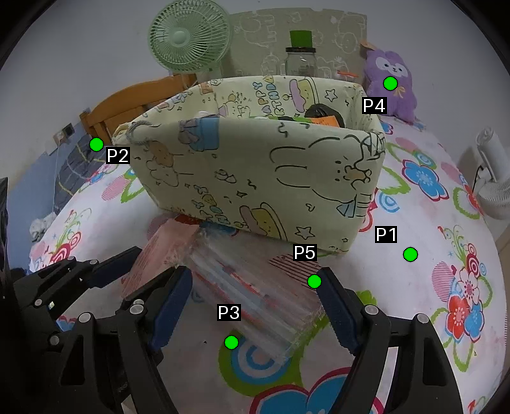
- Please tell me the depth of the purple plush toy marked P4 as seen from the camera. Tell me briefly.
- Roughly 28.7 cm from the viewpoint.
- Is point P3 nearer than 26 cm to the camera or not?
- yes
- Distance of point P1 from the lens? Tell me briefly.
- Roughly 12.7 cm.
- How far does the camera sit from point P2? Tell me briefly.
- Its depth is about 88.5 cm.
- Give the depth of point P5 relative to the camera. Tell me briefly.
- 13.0 cm.
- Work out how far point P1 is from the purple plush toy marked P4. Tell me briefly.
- My estimate is 42.1 cm.
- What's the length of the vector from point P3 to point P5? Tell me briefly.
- The distance is about 7.1 cm.
